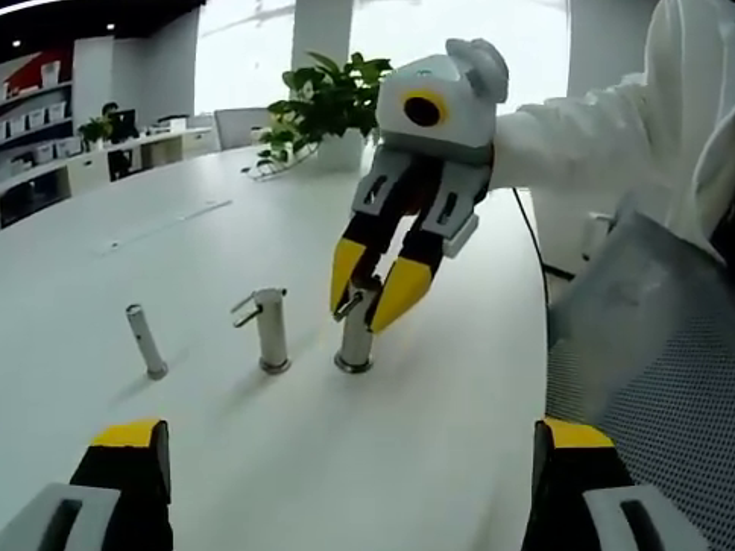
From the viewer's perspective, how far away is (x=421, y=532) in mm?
136

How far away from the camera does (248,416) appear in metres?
0.194

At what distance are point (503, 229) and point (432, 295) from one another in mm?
323

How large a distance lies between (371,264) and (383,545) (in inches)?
6.77

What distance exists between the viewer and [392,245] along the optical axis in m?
0.461

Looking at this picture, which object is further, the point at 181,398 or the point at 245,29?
the point at 245,29

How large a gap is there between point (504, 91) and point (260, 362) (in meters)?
0.261

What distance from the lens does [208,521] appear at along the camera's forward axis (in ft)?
0.403

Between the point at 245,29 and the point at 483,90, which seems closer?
the point at 483,90

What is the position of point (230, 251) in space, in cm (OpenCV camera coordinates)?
(-18.3, -3.4, 40.2)

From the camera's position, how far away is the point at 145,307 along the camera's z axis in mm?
277

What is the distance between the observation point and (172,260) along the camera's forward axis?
1.202ft

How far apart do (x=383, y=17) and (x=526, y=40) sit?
1168 millimetres

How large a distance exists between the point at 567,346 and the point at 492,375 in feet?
0.369

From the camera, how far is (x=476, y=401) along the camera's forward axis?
226 millimetres

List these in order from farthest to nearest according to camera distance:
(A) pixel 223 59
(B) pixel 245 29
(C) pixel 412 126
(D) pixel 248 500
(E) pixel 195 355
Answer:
(A) pixel 223 59, (B) pixel 245 29, (E) pixel 195 355, (C) pixel 412 126, (D) pixel 248 500

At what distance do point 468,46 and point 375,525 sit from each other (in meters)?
0.290

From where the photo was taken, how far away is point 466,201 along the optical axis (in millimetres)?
197

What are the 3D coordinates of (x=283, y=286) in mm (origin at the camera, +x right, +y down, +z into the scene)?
(-91, 11, 340)

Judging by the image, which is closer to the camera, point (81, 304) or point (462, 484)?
point (462, 484)

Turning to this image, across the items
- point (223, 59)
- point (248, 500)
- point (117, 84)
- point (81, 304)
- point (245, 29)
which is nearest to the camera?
point (248, 500)

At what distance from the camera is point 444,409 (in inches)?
8.60

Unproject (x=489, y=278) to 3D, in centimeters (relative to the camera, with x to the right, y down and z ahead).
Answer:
(16.2, 0.3, 40.3)
